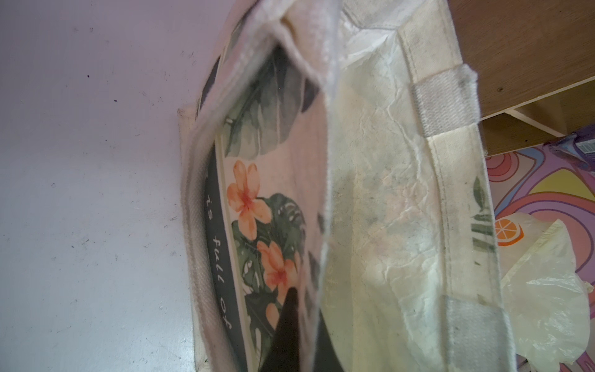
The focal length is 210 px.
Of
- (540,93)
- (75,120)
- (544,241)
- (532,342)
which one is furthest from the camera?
(544,241)

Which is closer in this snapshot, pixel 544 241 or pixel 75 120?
pixel 75 120

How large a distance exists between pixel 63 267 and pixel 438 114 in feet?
1.19

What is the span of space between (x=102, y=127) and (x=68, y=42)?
3.83 inches

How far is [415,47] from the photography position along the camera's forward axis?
13.4 cm

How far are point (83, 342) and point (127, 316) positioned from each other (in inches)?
1.45

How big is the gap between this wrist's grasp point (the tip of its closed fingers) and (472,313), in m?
0.13

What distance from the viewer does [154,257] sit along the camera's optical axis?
0.795 feet

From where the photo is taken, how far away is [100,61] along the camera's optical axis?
248mm

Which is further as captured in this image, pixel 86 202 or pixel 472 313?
pixel 86 202

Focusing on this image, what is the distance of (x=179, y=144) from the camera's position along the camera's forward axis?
27.2 centimetres

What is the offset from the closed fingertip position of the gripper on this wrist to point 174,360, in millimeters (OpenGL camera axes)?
(-141, -138, -142)

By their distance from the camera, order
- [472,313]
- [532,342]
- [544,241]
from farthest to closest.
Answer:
[544,241] → [532,342] → [472,313]

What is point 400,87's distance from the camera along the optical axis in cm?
14.9

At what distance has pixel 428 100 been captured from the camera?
0.473ft

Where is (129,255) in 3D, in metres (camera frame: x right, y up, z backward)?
(-0.191, -0.077, -0.232)

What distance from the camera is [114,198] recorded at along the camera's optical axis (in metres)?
0.23

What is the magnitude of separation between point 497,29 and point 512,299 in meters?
0.47

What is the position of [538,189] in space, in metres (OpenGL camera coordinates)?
(0.682, -0.019, -0.593)

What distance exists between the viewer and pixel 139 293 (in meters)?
0.23

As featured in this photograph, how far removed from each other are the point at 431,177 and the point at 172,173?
28.2 centimetres

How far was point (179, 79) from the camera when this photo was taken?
0.936 ft

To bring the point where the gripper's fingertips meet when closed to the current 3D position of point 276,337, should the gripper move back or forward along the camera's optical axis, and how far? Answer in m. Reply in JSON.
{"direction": "back", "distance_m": 0.028}

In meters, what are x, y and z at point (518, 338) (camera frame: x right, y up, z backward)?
(0.406, -0.271, -0.385)

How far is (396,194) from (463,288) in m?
0.07

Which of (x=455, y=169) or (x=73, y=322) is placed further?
(x=73, y=322)

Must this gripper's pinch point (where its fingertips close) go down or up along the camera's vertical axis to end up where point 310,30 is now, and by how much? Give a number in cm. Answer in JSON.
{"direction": "up", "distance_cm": 9.2}
